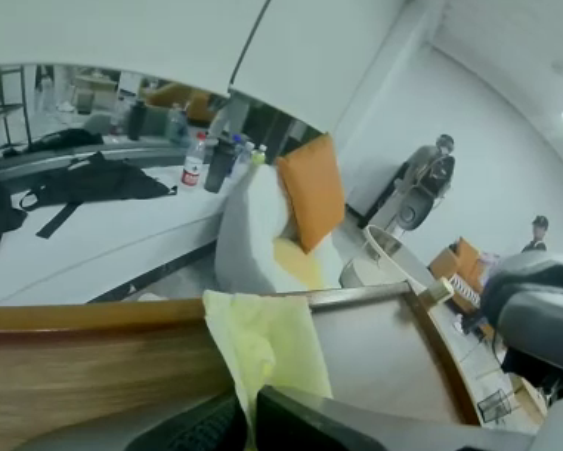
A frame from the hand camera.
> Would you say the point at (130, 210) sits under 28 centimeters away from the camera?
No
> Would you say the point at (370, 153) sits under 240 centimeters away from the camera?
No
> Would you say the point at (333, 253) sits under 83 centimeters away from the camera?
No
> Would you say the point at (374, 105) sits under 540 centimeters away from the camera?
Yes
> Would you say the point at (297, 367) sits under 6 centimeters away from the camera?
No
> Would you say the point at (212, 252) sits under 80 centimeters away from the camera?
No
